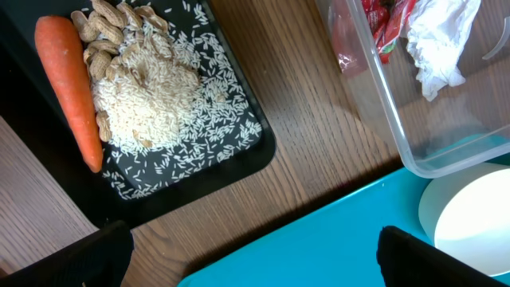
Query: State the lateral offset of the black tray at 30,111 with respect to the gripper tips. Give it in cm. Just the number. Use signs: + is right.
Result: -19.7
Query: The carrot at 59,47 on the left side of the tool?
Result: yes
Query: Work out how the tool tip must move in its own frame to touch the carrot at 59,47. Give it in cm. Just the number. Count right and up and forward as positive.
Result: -15.2, 5.2, 14.0
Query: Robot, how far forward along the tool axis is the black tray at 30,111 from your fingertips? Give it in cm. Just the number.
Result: 14.3
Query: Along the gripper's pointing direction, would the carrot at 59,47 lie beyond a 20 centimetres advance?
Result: no
